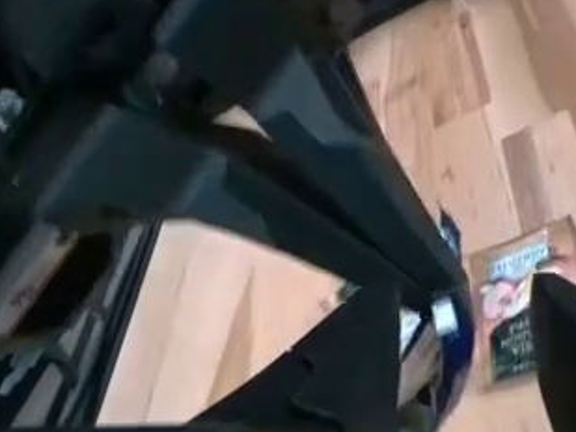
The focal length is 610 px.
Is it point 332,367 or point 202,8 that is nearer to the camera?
point 332,367

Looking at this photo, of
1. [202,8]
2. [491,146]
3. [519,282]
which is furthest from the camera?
[491,146]

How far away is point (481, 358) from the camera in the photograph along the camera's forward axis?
272mm

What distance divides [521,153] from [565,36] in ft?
0.337

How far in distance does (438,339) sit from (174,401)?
0.315 metres

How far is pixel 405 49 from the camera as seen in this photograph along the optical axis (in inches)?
19.39

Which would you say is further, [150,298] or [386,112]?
[150,298]

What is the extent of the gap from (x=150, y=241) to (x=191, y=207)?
44.6 centimetres

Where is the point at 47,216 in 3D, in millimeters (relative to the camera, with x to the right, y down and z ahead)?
(-45, 0, 127)

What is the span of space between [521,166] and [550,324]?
0.872 ft

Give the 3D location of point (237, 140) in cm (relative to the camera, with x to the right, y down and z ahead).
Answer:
(-1.0, -1.6, 13.0)

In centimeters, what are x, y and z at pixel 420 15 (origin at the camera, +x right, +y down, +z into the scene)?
(11.4, -17.5, 51.2)

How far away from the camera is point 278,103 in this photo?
0.394 feet

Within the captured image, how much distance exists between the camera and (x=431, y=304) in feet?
0.396

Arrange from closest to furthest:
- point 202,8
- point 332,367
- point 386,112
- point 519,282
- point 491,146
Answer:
point 332,367 < point 202,8 < point 519,282 < point 491,146 < point 386,112

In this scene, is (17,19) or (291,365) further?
(17,19)

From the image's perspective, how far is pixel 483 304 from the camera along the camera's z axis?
0.288 m

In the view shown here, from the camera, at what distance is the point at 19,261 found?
0.510 ft

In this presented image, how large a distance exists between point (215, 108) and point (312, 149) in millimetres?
22

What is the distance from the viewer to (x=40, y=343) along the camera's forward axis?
0.595ft

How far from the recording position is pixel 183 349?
43.3 cm

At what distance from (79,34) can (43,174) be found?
0.092 feet

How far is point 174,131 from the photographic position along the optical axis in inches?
4.84
